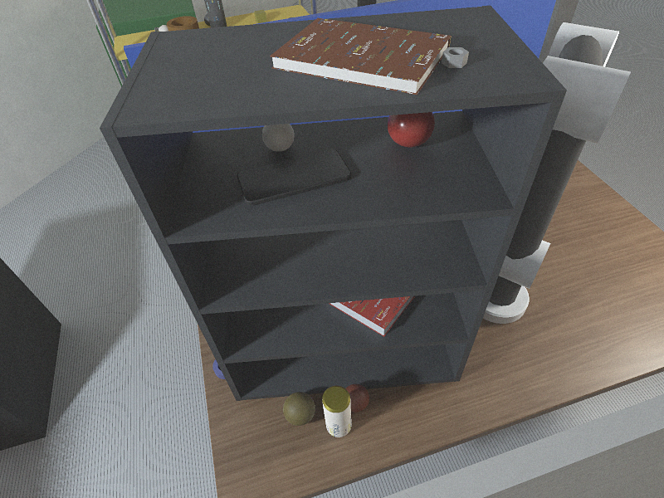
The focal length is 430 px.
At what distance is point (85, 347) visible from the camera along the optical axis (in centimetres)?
188.8

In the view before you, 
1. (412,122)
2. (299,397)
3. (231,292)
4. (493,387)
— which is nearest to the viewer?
(412,122)

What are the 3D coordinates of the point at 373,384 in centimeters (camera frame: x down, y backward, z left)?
(29.8, -95.5, -9.0)

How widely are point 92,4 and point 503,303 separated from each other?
59.41 inches

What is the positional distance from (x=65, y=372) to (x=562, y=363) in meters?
1.848

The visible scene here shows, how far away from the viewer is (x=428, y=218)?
1.930 feet

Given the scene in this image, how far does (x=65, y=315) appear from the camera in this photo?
2008 millimetres

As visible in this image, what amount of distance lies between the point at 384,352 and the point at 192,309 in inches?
19.10

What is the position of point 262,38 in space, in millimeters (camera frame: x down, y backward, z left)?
(-288, -595, 95)

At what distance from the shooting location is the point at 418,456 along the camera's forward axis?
86.8 centimetres

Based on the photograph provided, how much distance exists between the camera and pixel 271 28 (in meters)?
0.617

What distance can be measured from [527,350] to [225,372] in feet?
2.228

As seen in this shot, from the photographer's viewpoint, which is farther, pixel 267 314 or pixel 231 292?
pixel 267 314

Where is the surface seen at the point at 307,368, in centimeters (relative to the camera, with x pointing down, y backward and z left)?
(27.1, -99.0, 5.6)

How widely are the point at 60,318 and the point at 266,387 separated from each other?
1.515 metres

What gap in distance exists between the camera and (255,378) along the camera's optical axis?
0.978m

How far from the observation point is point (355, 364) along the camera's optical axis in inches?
38.96

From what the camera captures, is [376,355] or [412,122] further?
[376,355]

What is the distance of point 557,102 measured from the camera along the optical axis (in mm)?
472

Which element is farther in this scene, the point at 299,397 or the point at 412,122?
the point at 299,397

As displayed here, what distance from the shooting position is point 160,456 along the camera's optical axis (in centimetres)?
156.3

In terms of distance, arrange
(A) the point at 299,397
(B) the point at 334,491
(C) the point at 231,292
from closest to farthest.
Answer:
(C) the point at 231,292 < (A) the point at 299,397 < (B) the point at 334,491

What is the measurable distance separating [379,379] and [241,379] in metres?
0.308
